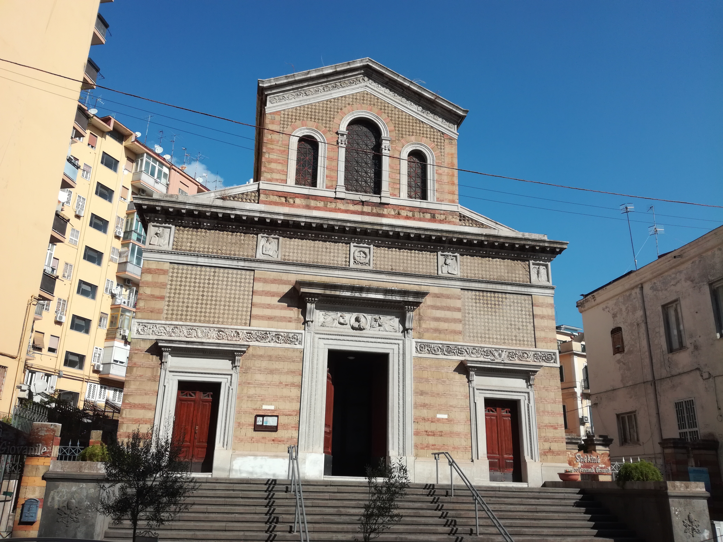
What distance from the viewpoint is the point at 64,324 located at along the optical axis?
1375 inches

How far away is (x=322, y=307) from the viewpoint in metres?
18.6

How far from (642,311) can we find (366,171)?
13.2 m

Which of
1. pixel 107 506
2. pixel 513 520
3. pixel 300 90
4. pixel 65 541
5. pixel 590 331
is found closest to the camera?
pixel 65 541

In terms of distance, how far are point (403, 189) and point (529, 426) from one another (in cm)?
892

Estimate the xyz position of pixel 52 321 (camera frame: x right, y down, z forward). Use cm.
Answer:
(-1763, 287, 3403)

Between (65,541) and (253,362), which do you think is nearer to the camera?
(65,541)

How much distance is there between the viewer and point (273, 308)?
1830 cm

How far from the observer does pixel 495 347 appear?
757 inches

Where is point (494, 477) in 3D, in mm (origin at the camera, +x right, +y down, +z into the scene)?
(4096, 6363, 18375)

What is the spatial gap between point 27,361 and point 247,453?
1955cm

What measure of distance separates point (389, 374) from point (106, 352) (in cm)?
2547

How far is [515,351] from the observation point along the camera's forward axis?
19.4 metres

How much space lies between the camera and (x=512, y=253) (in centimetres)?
2048

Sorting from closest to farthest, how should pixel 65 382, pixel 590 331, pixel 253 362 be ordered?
pixel 253 362 < pixel 590 331 < pixel 65 382

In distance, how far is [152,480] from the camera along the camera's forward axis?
11.1 m

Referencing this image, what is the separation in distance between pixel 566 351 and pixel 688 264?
21.7m

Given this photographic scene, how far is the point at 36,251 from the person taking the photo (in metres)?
24.2

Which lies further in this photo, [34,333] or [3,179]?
[34,333]

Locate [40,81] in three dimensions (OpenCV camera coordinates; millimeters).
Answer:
(-13049, -7721, 24234)

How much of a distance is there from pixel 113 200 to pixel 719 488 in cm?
3719

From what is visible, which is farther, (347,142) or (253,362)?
(347,142)

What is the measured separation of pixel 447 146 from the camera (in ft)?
72.1
